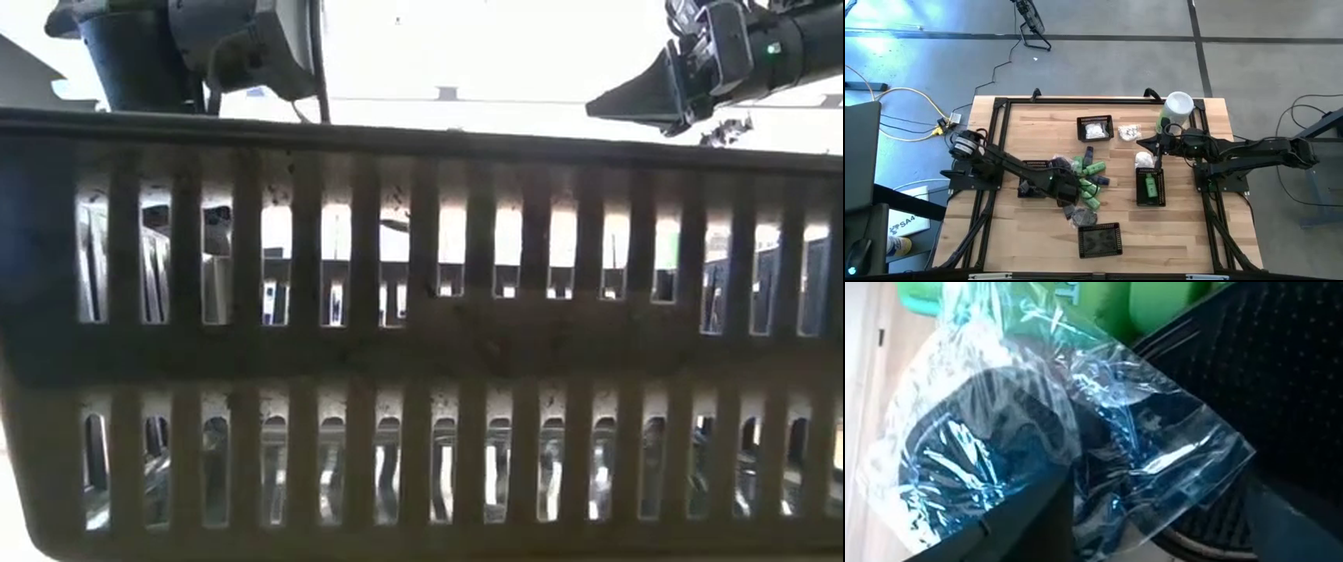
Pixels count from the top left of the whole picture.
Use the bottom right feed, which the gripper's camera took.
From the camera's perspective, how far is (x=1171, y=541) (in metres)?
0.121

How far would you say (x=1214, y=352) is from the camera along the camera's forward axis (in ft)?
0.310

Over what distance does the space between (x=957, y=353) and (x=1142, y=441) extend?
0.189 ft

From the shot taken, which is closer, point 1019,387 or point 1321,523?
point 1321,523

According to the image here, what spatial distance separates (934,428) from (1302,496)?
96 millimetres

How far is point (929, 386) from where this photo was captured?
4.90 inches

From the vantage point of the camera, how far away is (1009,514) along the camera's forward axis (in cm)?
7.8

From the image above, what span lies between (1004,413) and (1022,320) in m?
0.024

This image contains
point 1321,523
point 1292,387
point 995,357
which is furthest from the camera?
point 995,357

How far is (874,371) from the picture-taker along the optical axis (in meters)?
0.182

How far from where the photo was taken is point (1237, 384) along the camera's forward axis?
94mm

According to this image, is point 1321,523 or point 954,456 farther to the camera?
point 954,456

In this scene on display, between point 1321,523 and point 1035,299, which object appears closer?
point 1321,523

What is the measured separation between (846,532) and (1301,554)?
19.1 centimetres

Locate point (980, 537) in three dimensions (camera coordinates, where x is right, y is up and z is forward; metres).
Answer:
(-0.018, -0.018, 0.069)

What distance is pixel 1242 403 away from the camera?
0.095 meters

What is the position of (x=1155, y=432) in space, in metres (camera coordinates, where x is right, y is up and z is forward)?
(0.014, -0.002, 0.099)

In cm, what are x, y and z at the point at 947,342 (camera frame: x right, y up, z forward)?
(-4.1, 2.3, 12.2)

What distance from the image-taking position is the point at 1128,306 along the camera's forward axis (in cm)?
11.3

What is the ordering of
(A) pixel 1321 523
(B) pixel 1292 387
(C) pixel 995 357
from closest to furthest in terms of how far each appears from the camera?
(A) pixel 1321 523
(B) pixel 1292 387
(C) pixel 995 357

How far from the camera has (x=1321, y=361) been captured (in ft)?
0.293

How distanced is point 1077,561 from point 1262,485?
0.056m

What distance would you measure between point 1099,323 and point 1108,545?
0.059 meters
